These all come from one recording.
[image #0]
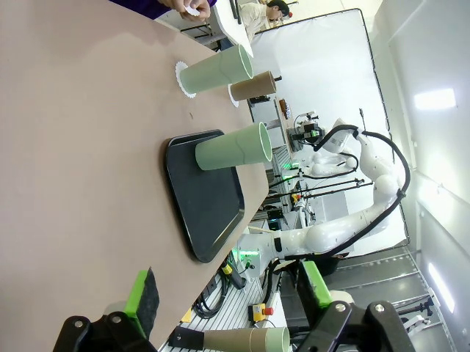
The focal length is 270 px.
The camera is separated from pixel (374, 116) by 316 cm.
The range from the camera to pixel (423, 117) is 288 cm.
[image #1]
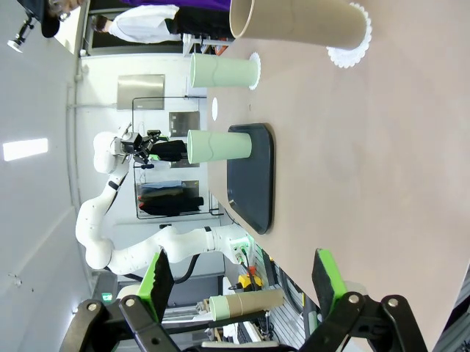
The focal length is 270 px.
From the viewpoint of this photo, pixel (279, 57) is 50 cm away.
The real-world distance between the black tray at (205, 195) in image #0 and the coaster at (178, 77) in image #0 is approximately 28 cm.
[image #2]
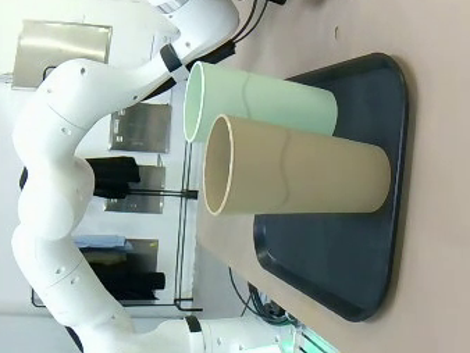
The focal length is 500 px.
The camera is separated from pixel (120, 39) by 423 cm.
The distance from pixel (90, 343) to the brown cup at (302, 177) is 60 cm.
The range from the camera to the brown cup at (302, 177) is 41 cm.
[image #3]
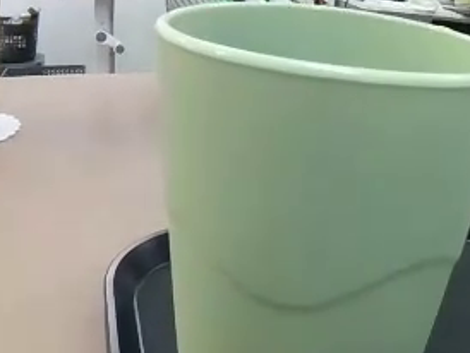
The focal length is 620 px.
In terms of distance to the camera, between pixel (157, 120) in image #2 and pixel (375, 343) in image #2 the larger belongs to pixel (157, 120) in image #2.
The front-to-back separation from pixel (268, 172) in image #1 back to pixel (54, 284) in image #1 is 208 cm.
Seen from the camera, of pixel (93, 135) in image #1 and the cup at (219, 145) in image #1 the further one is pixel (93, 135) in image #1.
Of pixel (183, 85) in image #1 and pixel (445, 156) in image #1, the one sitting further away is pixel (183, 85) in image #1.
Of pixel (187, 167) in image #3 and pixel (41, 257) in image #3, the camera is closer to pixel (187, 167) in image #3.
